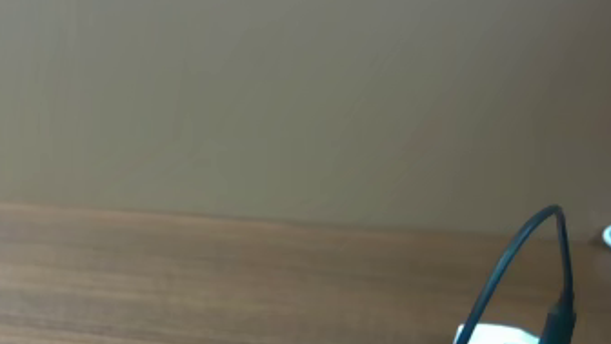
<question>How much distance separates the camera from pixel (84, 111) in inches? Leave out the unit.</question>
<answer>23.7</answer>
<question>Say the depth of pixel (610, 279). Measure in inches. Leave out the unit.</question>
<answer>23.0</answer>
<question>Quick one: depth of pixel (324, 30) in inches? Leave out the unit.</question>
<answer>22.9</answer>
<question>Work out how far pixel (324, 30) is from pixel (551, 164). Measure in inches. Leave out the unit.</question>
<answer>10.4</answer>
<question>Which is nearest the camera out of pixel (551, 164) and pixel (75, 293)?</question>
<answer>pixel (75, 293)</answer>
<question>What is the Euclidean distance between pixel (75, 293) and pixel (48, 55) in inches? Leave out the unit.</question>
<answer>10.2</answer>
